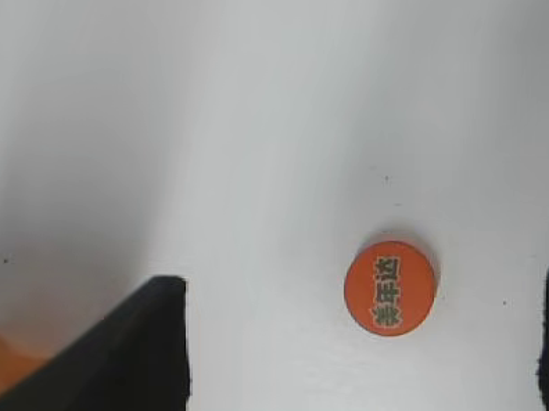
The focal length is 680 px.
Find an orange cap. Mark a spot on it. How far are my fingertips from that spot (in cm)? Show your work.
Where the fingertips would meet: at (366, 326), depth ≈ 12.1 cm
Orange cap: at (390, 281), depth ≈ 20.2 cm
Ahead = object depth - fingertip depth = 20.2 - 12.1 = 8.1 cm
Right of the fingertips ≈ 0.6 cm
Down from the fingertips ≈ 0.4 cm
Total distance = √(ahead² + right² + down²) = √(8.1² + 0.6² + 0.4²) = 8.1 cm
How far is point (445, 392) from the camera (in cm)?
21.8
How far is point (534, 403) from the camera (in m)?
0.215
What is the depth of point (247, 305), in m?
0.225
